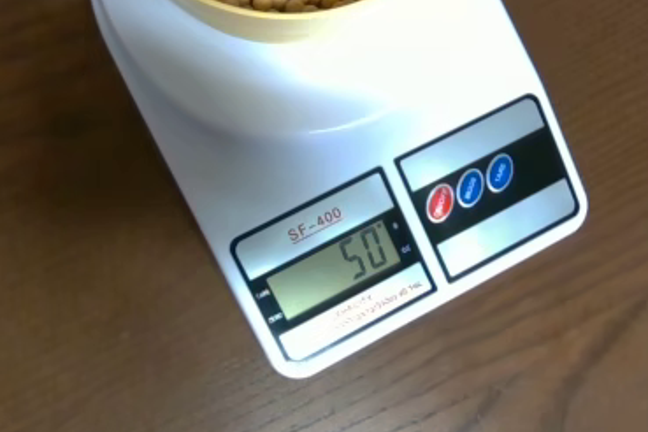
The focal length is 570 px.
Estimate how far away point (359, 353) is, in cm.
24.4
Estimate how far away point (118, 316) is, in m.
0.231
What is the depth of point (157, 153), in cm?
23.5
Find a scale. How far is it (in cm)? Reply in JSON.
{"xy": [327, 123], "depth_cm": 20.8}
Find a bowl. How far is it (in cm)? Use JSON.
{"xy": [276, 32], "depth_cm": 18.3}
